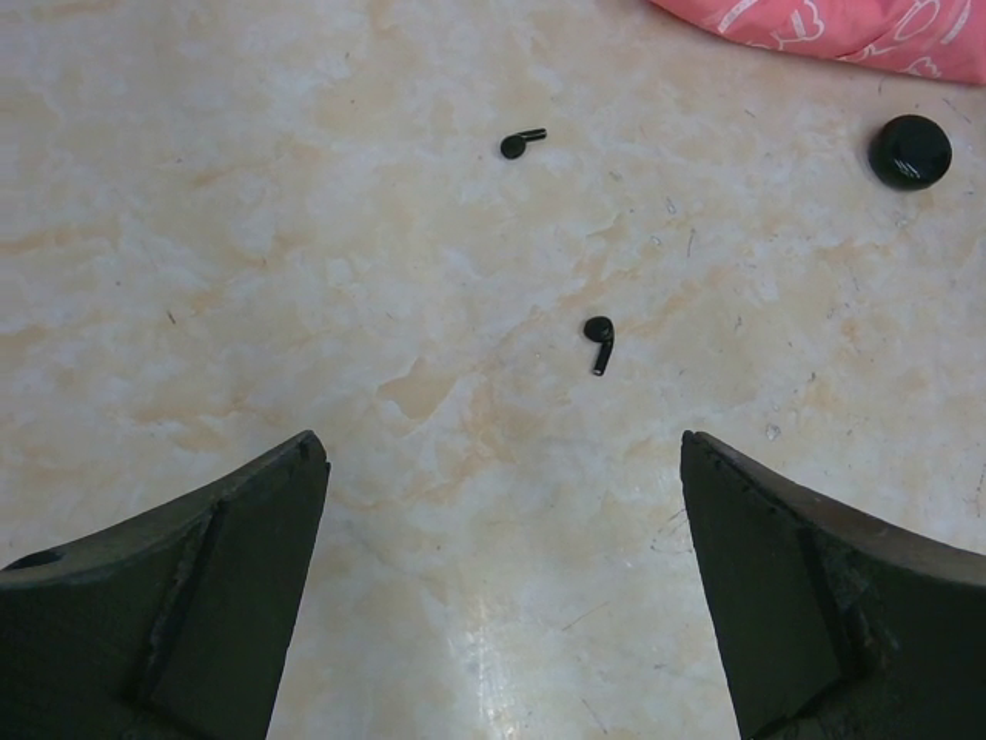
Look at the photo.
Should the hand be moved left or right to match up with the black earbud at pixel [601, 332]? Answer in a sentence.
In the photo, the black earbud at pixel [601, 332] is found to the right of the gripper.

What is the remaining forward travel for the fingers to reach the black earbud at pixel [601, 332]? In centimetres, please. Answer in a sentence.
Counting only the direction the gripper points, the black earbud at pixel [601, 332] is ahead of the jaw tips by 15.1 centimetres.

